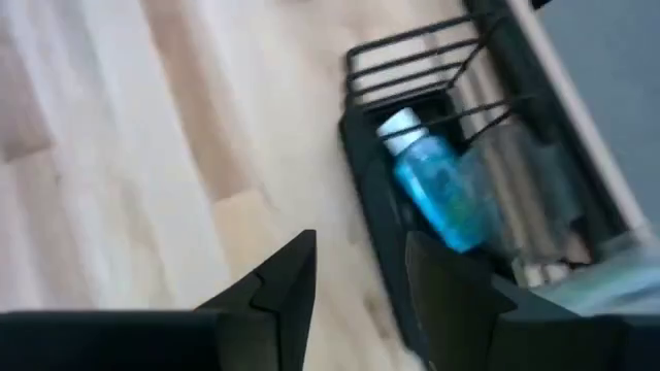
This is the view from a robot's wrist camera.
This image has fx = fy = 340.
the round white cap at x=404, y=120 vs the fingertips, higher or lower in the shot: Higher.
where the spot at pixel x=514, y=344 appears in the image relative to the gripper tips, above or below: Below.
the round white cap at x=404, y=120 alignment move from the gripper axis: 3.2 cm to the right, then 2.5 cm up.
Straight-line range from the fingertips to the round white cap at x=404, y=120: 10.4 cm.
